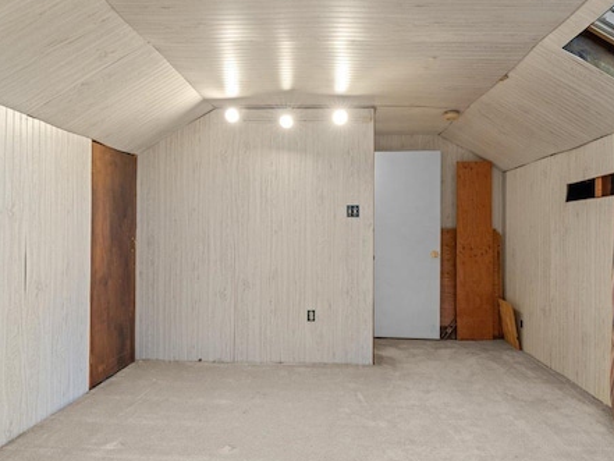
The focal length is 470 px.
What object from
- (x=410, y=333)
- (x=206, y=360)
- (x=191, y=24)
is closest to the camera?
(x=191, y=24)

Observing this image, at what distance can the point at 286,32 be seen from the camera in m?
3.01

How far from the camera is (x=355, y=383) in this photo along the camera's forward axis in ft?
13.6

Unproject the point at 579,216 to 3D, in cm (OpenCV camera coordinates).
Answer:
(238, -12, 399)

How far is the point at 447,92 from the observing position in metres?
4.20

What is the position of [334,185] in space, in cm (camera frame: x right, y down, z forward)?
(29, -45, 481)

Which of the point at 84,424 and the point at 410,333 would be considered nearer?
the point at 84,424

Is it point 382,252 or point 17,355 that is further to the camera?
point 382,252

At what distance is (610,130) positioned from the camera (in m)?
3.44

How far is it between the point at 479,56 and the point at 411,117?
184 cm

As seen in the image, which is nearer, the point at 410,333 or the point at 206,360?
the point at 206,360

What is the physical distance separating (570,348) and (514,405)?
1.01 meters

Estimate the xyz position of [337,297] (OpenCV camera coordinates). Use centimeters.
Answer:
(32, 69, 477)

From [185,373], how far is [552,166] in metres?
4.08

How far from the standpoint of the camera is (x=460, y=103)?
4.54m

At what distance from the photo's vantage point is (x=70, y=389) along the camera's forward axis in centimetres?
370

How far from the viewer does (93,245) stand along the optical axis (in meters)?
4.13

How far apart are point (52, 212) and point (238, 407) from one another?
6.55ft

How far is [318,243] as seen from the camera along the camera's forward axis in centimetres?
481

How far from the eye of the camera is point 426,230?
19.2 feet

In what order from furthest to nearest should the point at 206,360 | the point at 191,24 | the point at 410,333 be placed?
the point at 410,333 > the point at 206,360 > the point at 191,24

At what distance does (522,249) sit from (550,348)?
4.07 ft

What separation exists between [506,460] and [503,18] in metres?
2.58
